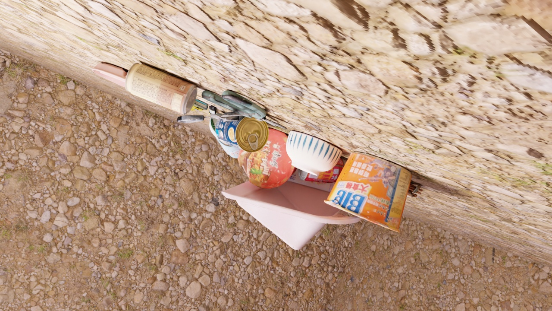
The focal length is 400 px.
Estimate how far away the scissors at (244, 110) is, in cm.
69.7
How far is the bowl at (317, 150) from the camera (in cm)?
81.8
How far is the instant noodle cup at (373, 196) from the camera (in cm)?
75.1
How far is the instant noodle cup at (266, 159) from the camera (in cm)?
95.2
